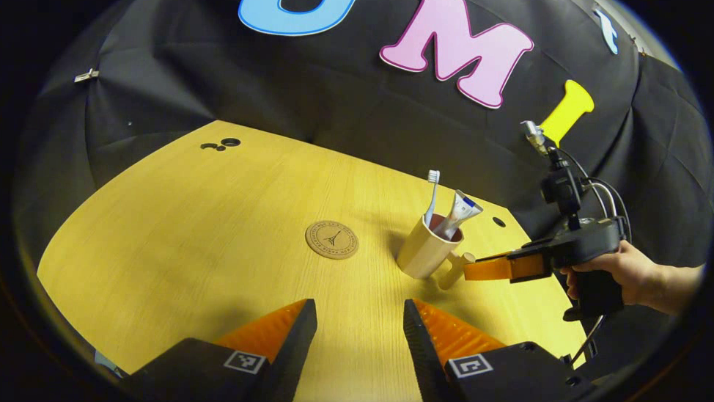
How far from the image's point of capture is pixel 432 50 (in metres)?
0.425

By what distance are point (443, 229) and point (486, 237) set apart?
1.025ft

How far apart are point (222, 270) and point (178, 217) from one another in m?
0.133

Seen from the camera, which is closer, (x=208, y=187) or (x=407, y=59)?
(x=208, y=187)

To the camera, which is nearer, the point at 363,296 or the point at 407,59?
the point at 363,296

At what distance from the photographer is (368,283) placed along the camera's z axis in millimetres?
322

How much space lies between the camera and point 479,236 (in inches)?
20.86

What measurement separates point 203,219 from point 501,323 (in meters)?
0.538

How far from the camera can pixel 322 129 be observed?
0.625m

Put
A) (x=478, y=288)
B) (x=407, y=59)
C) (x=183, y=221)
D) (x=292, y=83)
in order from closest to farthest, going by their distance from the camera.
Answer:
(x=183, y=221) → (x=478, y=288) → (x=407, y=59) → (x=292, y=83)

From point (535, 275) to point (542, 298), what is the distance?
1.178 ft

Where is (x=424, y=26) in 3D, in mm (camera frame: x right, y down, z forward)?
(149, -458, 378)

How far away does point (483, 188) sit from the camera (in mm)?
707

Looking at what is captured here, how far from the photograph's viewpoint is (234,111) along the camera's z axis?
57.8cm

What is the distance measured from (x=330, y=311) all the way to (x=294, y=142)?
539 mm

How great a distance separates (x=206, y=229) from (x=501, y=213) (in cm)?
82.6

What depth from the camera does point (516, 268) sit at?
0.210m

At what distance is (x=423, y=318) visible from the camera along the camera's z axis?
0.398ft

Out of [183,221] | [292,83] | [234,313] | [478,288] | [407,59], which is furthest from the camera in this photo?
[292,83]

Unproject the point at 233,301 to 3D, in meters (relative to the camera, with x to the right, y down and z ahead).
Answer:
(-0.148, 0.134, 0.227)

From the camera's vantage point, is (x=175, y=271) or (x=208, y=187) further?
(x=208, y=187)

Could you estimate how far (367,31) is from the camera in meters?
0.404

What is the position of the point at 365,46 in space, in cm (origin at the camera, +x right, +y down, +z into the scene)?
(1.5, -40.6, 43.4)
